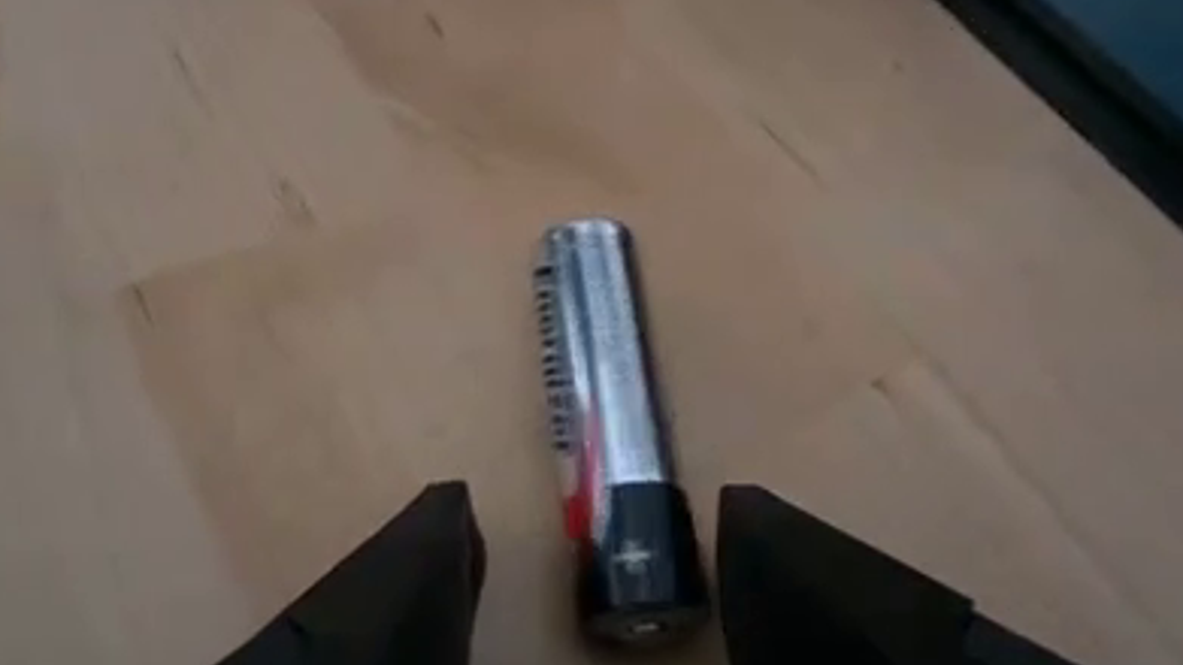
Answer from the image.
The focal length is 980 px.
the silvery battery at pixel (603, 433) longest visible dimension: 0.05 meters
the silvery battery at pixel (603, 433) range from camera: 0.11 meters
